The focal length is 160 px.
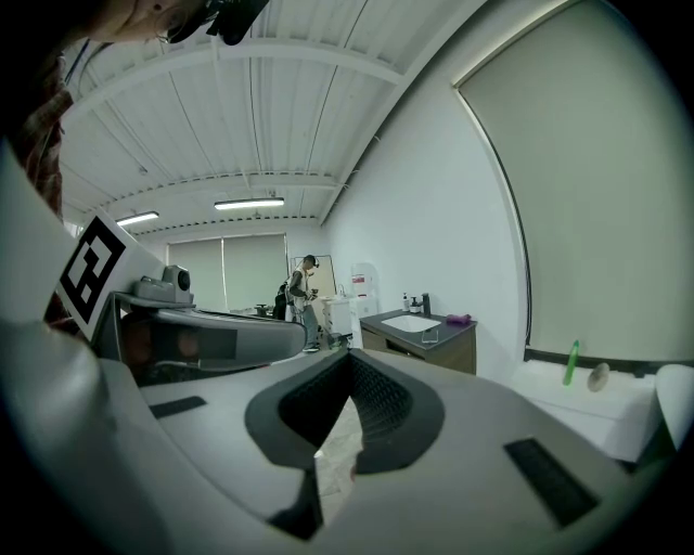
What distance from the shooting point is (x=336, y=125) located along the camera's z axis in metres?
1.637

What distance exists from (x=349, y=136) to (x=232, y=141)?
156.1 cm

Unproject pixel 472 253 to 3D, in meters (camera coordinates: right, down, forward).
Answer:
(0.802, -0.119, 0.911)

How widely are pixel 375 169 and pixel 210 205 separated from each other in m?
3.599

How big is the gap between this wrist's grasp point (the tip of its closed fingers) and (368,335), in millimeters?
1346

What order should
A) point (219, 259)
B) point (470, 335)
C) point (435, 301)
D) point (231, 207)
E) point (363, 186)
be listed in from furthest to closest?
point (219, 259) > point (231, 207) > point (363, 186) > point (435, 301) > point (470, 335)

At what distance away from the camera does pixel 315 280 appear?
4.165m

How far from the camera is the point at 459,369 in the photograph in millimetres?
808

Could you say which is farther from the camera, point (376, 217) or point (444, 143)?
point (376, 217)

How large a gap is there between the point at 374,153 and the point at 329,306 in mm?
2457

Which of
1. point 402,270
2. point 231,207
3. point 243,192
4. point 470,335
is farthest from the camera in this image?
point 243,192

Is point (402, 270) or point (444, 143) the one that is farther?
point (402, 270)

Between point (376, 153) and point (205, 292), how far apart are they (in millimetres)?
5160

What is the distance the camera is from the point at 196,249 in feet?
12.201

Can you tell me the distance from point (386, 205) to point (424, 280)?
94.5cm

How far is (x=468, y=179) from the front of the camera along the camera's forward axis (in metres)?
0.842

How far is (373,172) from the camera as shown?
1.917m

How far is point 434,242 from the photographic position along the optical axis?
1202mm

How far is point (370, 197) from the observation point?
2.078 metres

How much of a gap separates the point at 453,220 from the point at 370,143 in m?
1.684

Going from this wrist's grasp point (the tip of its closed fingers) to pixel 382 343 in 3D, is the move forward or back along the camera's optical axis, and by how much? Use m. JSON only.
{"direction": "forward", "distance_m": 1.034}

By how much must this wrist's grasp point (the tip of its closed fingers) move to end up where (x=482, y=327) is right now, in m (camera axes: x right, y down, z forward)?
(0.872, 0.312, 0.752)

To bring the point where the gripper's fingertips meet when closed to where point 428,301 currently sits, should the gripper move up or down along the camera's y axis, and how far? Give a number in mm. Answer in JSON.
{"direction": "down", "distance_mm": 193}

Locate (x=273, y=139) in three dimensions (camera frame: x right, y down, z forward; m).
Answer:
(-0.971, -1.734, 1.702)

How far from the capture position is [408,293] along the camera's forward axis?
1.557 metres

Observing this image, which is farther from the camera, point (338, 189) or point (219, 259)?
point (219, 259)

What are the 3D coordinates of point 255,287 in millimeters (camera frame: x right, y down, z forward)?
(-2563, 453, 4194)
